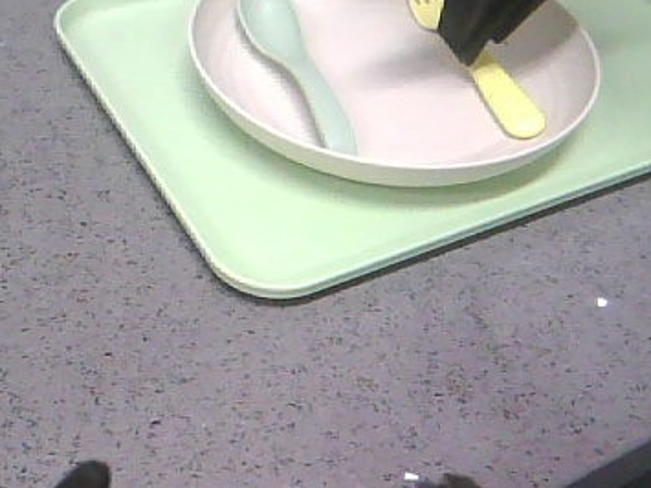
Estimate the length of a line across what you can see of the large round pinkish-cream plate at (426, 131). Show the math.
True size ≈ 21.5 cm
Edges: (195, 11), (585, 114)
Size in pixels = √((585 − 195)² + (114 − 11)²) = 403 px
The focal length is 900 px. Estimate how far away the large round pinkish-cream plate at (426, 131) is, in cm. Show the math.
Depth = focal length × true size / size in pixels = 900 × 21.5 / 403 = 48.0 cm
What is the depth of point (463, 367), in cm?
38.2
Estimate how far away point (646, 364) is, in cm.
39.0
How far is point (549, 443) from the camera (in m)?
0.359
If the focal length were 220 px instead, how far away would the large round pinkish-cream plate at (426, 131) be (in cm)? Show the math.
Depth = focal length × true size / size in pixels = 220 × 21.5 / 403 = 11.7 cm
